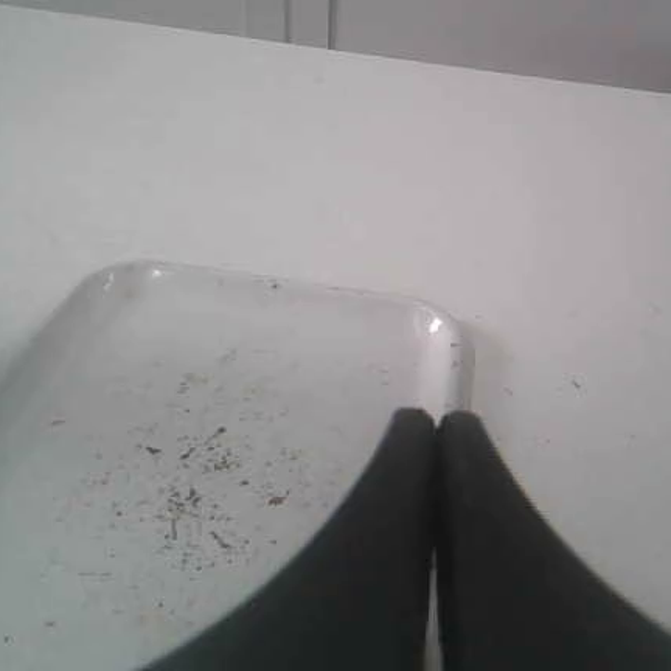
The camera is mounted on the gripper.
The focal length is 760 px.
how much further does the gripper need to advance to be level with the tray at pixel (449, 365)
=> The tray at pixel (449, 365): 22.5 centimeters.
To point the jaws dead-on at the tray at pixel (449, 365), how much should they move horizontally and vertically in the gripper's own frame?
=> It's 1.0 centimeters to the right and 10.1 centimeters down.
